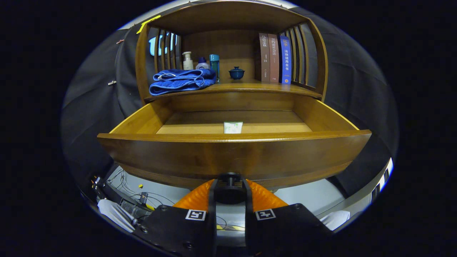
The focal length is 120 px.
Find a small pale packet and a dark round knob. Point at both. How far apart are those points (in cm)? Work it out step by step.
Small pale packet: pixel (232, 127), depth ≈ 31.6 cm
Dark round knob: pixel (230, 178), depth ≈ 13.4 cm
Offset across the image ≈ 8.1 cm
Depth offset = 31.6 - 13.4 = 18.2 cm
Straight-line distance = √(offset across the image² + depth offset²) = √(8.1² + 18.2²) = 19.9 cm
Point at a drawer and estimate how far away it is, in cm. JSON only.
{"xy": [232, 153], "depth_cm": 12.1}
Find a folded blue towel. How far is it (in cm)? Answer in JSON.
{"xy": [182, 81], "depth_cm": 26.4}
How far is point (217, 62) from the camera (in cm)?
39.6
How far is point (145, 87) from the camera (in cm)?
26.5
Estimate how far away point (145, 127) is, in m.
0.274
